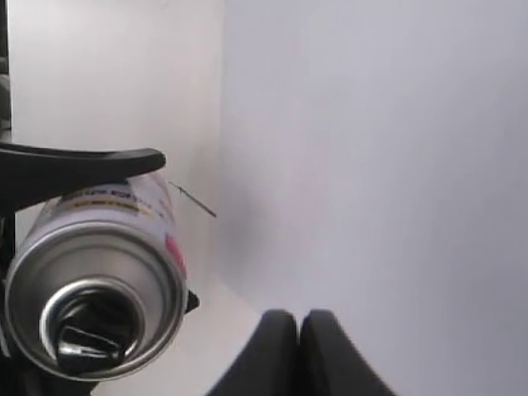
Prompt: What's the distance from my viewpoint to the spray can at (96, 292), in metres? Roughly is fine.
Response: 0.20

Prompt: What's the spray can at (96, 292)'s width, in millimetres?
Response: 59

